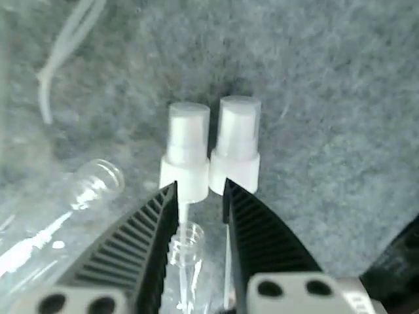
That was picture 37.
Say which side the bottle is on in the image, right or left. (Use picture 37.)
left
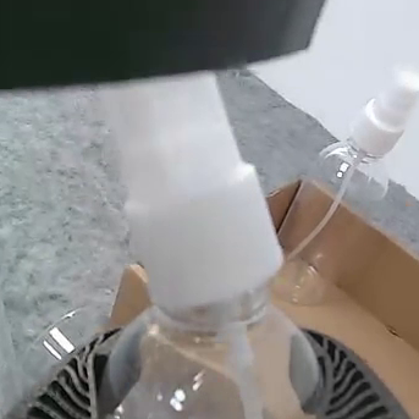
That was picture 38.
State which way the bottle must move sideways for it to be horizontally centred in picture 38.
left
